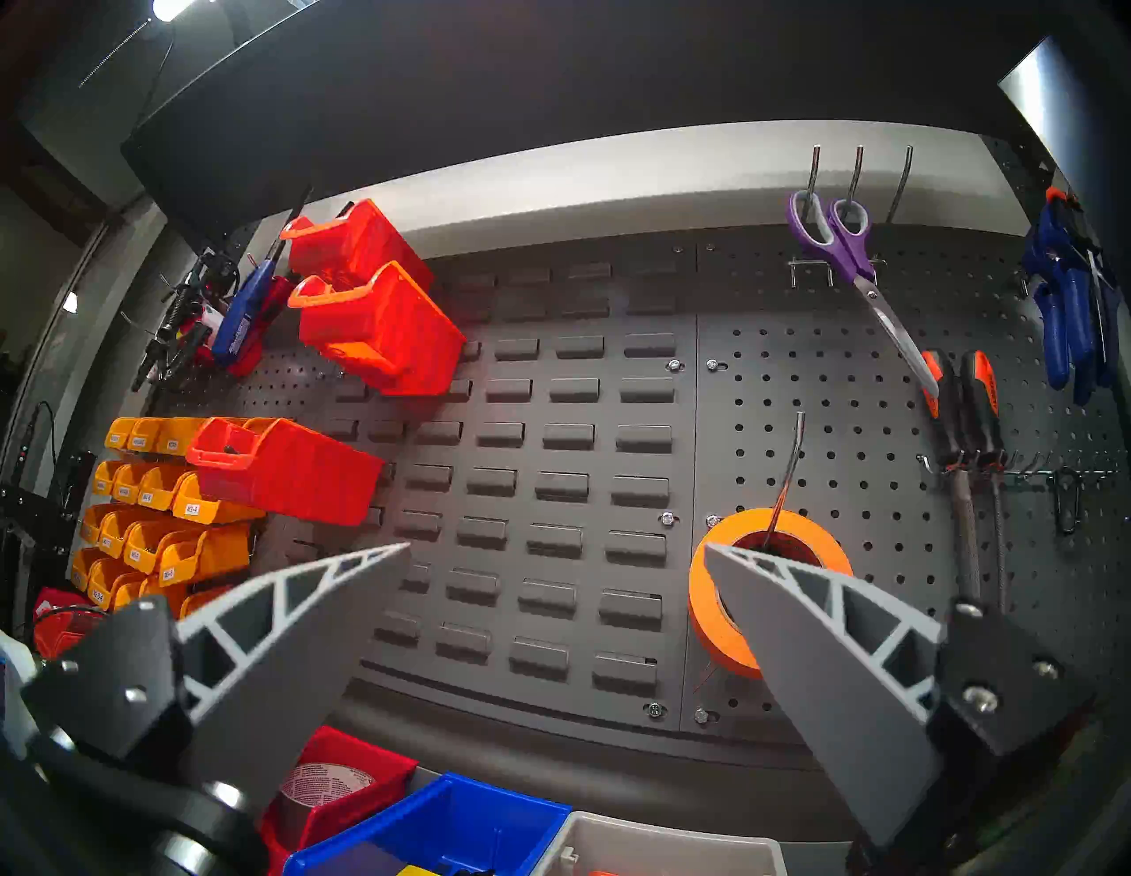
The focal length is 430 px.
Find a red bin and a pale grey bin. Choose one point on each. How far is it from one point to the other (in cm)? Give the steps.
Red bin: at (284, 470), depth ~ 34.4 cm
Pale grey bin: at (590, 843), depth ~ 25.9 cm
Offset across the image ~ 36.5 cm
Depth offset = 34.4 - 25.9 = 8.5 cm
Total distance = sqrt(offset across the image**2 + depth offset**2) = sqrt(36.5**2 + 8.5**2) = 37.5 cm
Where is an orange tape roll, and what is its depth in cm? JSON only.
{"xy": [798, 539], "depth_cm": 29.6}
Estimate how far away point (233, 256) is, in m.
0.83
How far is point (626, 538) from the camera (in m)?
0.37
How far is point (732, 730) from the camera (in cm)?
29.5
